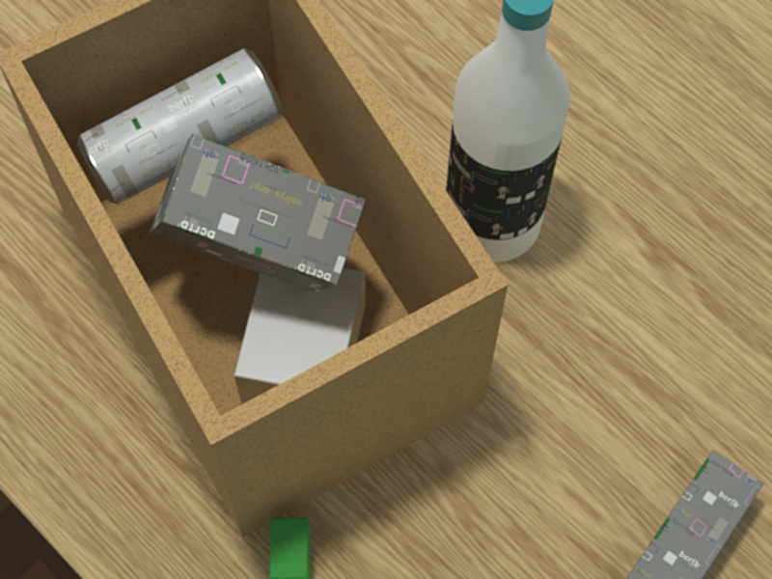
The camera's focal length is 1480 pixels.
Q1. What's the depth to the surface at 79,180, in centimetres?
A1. Roughly 91.4 centimeters.

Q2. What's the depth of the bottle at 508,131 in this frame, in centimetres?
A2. 95.8 centimeters.

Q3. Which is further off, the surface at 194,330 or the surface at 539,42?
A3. The surface at 194,330 sits farther back.

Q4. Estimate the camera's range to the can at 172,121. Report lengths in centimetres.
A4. The can at 172,121 sits about 98.6 centimeters away.

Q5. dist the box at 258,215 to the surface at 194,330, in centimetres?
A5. Approximately 17.1 centimeters.

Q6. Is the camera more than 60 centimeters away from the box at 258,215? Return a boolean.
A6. true

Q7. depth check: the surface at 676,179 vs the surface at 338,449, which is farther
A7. The surface at 676,179, by depth.

